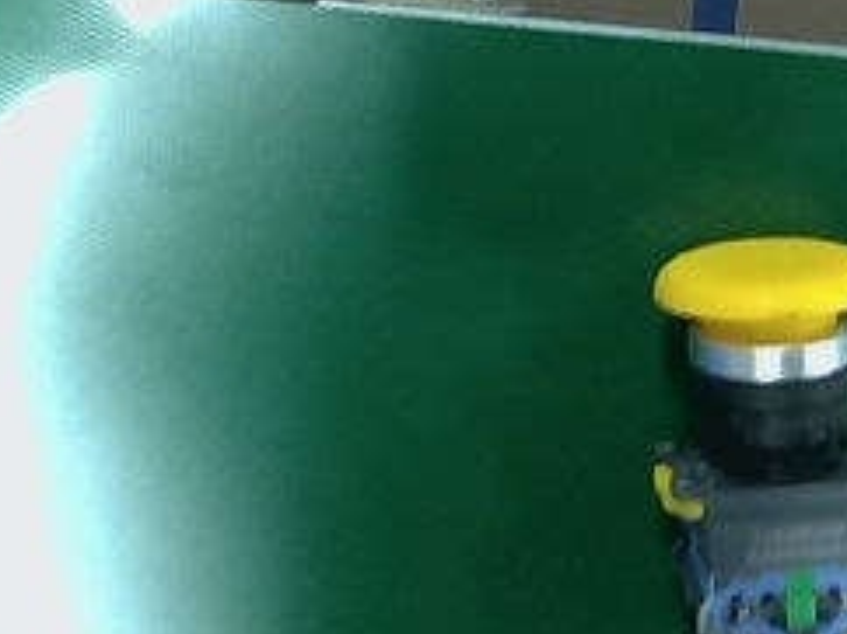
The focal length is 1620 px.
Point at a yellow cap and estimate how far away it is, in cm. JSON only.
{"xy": [782, 288], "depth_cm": 29.5}
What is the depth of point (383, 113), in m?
0.303
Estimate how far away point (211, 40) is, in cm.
30.0
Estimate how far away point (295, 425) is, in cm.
31.2
